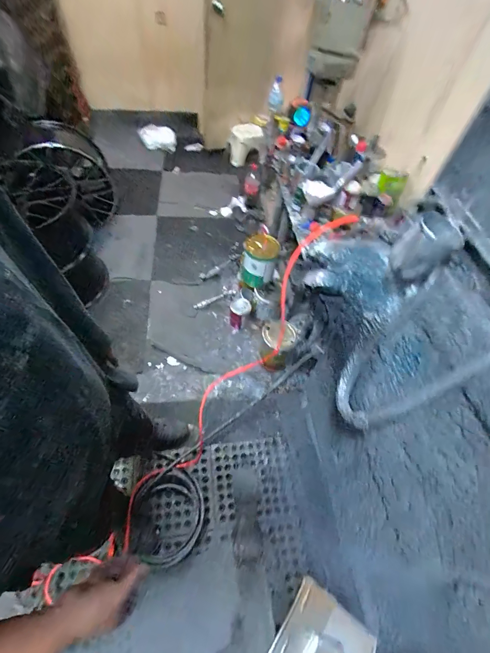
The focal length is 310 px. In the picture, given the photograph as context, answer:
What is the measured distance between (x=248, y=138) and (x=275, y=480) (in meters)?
2.222

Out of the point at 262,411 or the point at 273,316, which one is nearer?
the point at 262,411

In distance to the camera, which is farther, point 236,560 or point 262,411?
point 262,411

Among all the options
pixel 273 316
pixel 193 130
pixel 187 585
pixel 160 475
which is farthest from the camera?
pixel 193 130

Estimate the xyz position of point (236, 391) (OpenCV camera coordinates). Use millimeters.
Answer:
(-37, 299, 1401)

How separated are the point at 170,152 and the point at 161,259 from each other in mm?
1274

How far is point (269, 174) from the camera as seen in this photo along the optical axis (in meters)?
2.118

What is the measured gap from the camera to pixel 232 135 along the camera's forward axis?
242.6 centimetres

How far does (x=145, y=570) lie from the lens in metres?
1.022

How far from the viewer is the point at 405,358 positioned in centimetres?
68.7

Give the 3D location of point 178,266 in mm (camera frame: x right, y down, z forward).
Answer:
(-394, -356, 1813)

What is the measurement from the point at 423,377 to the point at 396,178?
1.024 metres

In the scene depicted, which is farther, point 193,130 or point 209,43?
point 193,130

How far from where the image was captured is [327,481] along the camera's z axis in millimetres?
1176

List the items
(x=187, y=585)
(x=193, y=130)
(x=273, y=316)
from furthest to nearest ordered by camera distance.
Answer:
(x=193, y=130) → (x=273, y=316) → (x=187, y=585)

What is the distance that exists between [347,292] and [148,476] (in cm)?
100.8

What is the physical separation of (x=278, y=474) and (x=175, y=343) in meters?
0.763

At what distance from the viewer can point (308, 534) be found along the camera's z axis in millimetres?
1109

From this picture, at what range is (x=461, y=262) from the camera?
56.0cm

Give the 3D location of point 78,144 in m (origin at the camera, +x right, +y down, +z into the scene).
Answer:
(-0.877, -0.960, 1.614)

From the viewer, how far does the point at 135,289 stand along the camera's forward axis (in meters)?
1.691

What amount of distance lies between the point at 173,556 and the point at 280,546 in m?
0.374

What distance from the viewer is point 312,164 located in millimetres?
1349
